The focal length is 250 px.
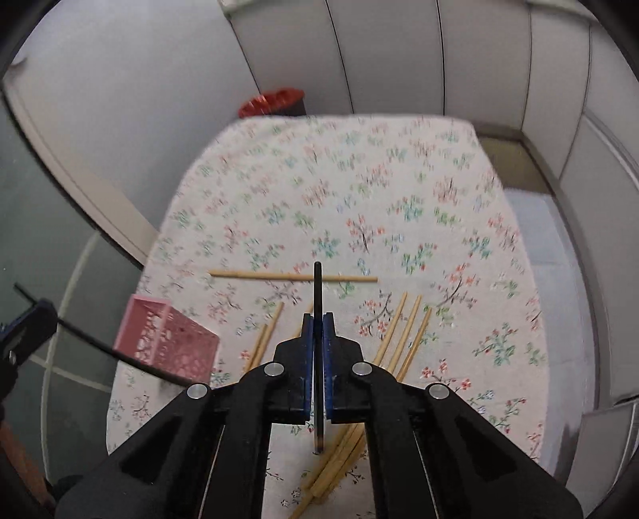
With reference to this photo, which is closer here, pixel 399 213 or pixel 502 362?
pixel 502 362

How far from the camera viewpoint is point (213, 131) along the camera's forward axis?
693 millimetres

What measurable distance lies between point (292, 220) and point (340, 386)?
299 millimetres

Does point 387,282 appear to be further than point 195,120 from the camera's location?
No

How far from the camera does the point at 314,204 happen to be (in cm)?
35.9

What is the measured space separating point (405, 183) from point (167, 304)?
345mm

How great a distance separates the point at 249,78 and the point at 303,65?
0.240 metres

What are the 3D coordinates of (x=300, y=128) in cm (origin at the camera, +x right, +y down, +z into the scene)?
(-4.4, -29.6, 49.5)

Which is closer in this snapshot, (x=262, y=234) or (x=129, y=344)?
(x=129, y=344)

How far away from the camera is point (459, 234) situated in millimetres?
275

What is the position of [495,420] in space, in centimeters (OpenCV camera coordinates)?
(16.7, 15.2, 15.1)

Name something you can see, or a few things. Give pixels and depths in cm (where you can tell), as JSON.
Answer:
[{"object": "pink basket", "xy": [168, 343], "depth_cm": 19.4}, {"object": "black chopstick", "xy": [318, 288]}, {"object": "table", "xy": [360, 192], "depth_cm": 35.1}, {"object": "floral bench", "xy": [399, 192], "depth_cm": 33.4}, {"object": "bamboo chopsticks", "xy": [403, 331], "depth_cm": 23.1}]

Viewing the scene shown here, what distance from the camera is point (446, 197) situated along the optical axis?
1.012ft

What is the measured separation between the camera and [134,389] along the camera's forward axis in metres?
0.253

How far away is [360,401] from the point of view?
70 mm

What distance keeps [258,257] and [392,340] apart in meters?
0.206

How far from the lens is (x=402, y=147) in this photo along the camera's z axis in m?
0.385

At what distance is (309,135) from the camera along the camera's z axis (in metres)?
0.472
